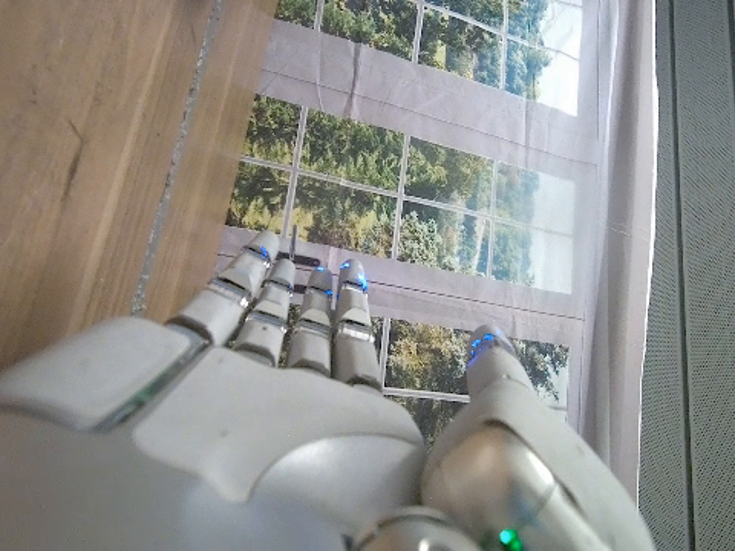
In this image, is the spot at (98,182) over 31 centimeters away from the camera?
no

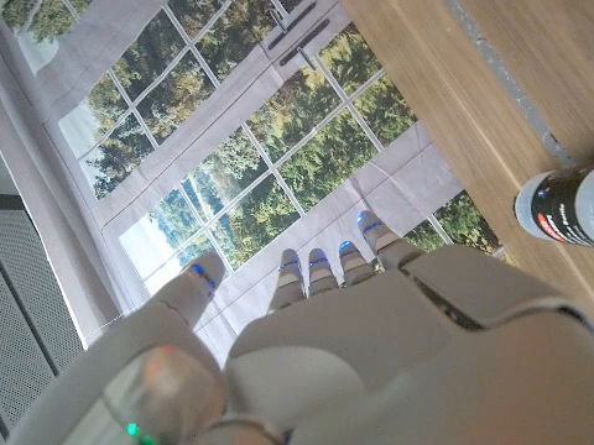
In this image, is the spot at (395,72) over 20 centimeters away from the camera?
yes

